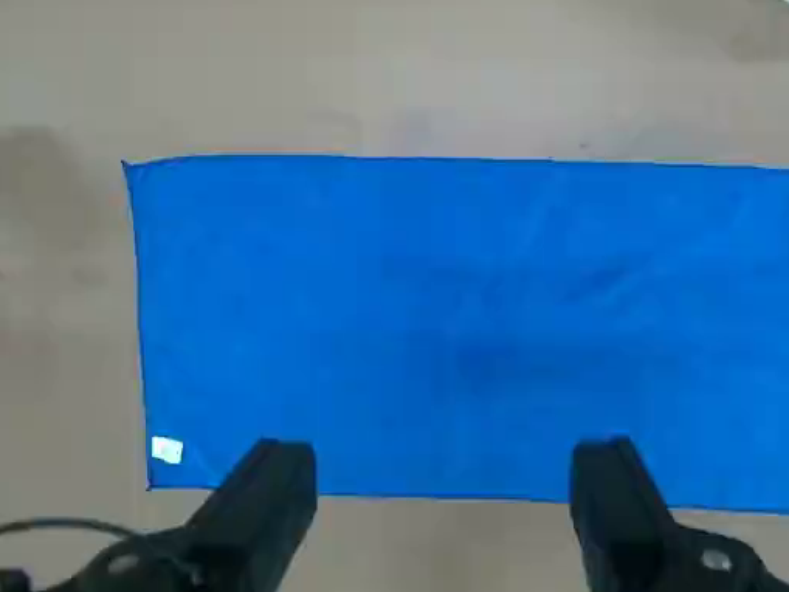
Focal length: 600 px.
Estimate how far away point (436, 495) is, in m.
0.61
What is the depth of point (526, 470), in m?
0.61
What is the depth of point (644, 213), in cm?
56.9
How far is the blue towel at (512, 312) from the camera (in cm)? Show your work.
Real size ~ 33.8 cm
Edges: (504, 496), (520, 162)
Size in the image = sqrt((520 - 504)**2 + (496 - 162)**2) = 334 px
Depth = focal length * real size / size in the image = 600 * 33.8 / 334 = 60.7 cm
